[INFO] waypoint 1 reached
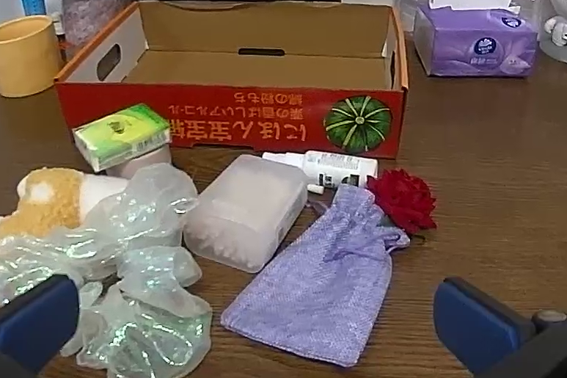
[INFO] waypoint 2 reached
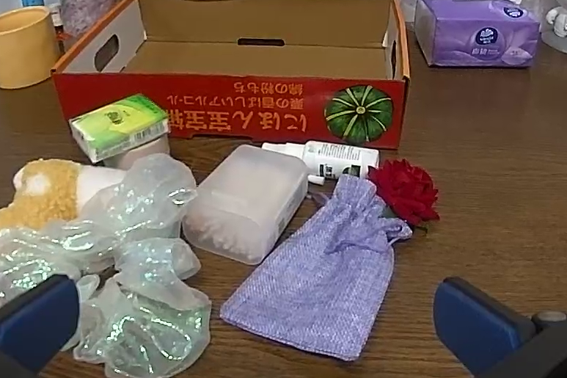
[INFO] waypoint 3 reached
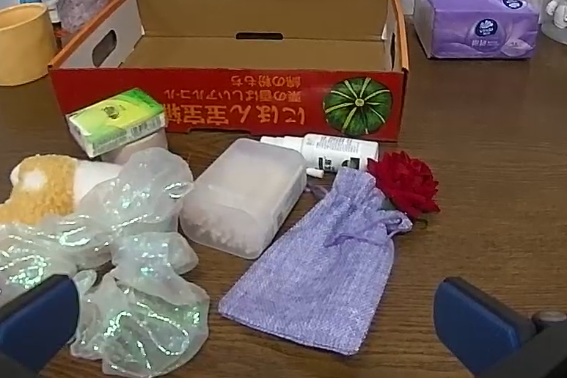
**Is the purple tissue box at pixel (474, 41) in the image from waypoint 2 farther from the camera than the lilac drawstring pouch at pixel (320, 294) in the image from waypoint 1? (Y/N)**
Y

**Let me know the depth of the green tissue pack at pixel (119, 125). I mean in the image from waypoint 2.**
~16 inches

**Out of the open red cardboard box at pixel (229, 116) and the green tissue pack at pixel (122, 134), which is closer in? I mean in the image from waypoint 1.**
The green tissue pack

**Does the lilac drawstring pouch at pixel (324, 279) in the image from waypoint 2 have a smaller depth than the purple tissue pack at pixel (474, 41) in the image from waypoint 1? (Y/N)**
Y

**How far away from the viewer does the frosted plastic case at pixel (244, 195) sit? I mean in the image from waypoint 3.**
~14 inches

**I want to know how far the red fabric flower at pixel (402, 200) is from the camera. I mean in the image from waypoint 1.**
~16 inches

